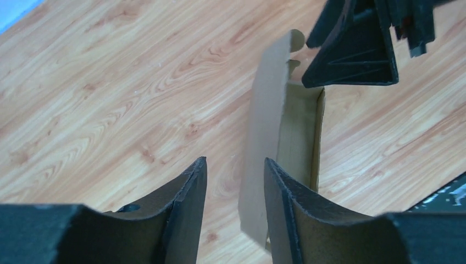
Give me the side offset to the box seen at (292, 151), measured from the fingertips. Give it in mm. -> 83 to the right
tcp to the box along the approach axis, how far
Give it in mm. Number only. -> 125
